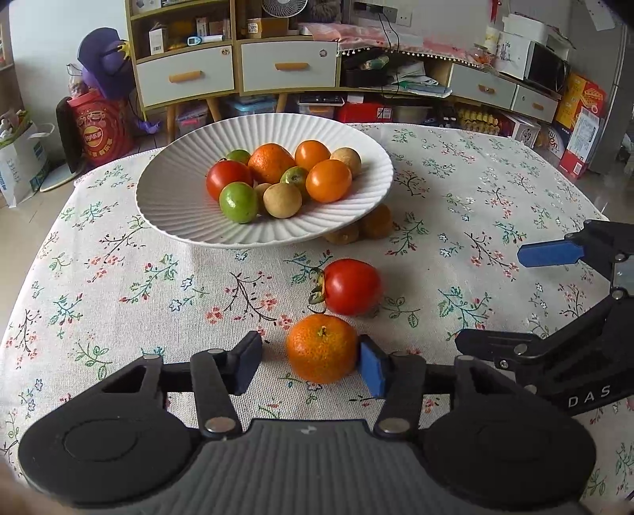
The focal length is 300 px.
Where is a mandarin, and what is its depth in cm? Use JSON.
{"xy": [321, 349], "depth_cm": 13.1}
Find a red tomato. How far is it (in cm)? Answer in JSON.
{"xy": [351, 286], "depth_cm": 15.8}
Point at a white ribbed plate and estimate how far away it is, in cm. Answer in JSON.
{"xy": [178, 206], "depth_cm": 20.6}
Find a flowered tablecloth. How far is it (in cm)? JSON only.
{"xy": [118, 277], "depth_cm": 19.3}
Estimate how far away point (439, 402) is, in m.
0.14
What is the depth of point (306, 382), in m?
0.15
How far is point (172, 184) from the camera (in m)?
0.22
